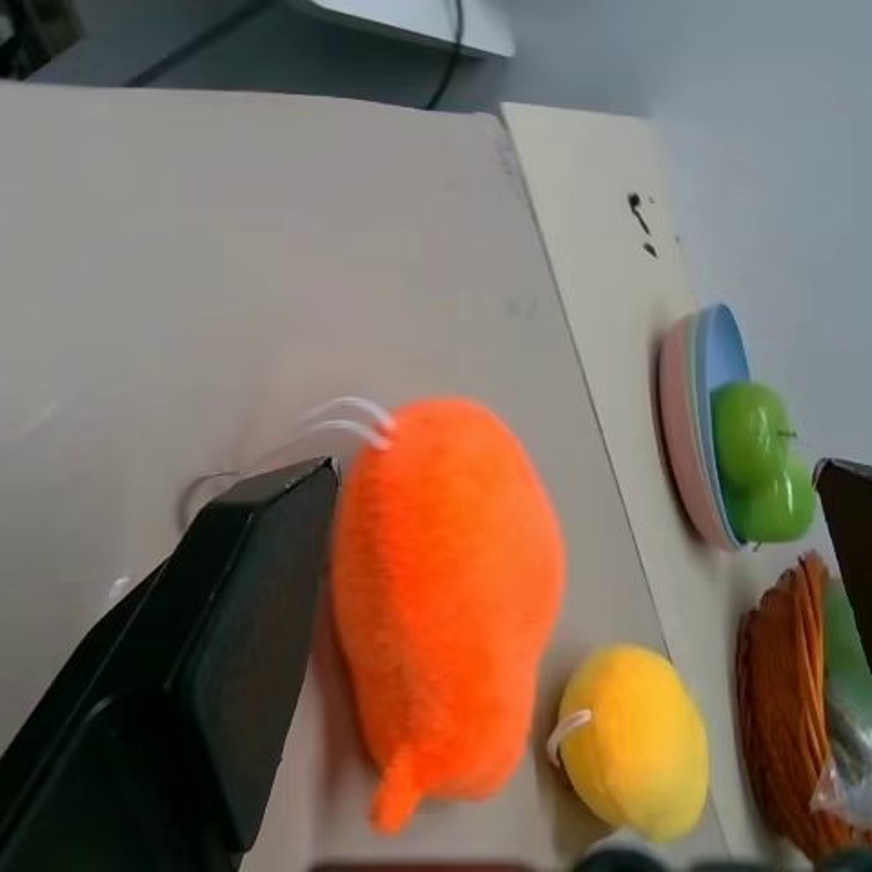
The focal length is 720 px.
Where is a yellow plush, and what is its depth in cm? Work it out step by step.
Location: (631, 740)
Edge pixels: (609, 823), (664, 657)
Size in the image = √((664 − 609)² + (823 − 657)²) = 175 px
True size ≈ 6.3 cm
Distance from the camera = focal length × true size / size in the image = 720 × 6.3 / 175 = 25.9 cm
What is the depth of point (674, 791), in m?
0.259
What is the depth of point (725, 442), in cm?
47.2
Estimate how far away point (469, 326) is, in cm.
28.5
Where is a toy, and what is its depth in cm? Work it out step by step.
Location: (449, 544)
Edge pixels: (416, 404), (489, 795)
Size in the image = √((489 − 416)² + (795 − 404)²) = 398 px
True size ≈ 9.9 cm
Distance from the camera = focal length × true size / size in the image = 720 × 9.9 / 398 = 17.9 cm
